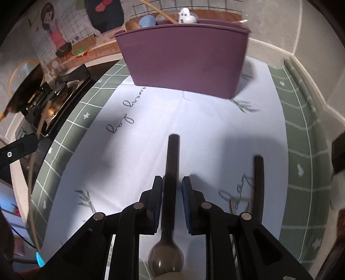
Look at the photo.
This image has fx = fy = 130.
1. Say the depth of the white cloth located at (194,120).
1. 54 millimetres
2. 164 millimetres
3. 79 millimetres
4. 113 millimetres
2
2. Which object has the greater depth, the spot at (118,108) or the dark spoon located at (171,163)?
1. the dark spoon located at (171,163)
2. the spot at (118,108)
2
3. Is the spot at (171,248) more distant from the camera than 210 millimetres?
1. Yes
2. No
2
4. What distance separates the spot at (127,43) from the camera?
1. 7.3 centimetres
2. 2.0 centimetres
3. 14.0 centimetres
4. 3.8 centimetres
3
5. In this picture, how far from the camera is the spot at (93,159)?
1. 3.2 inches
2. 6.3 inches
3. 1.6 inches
2
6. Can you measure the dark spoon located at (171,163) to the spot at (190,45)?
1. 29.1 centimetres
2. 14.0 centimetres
2
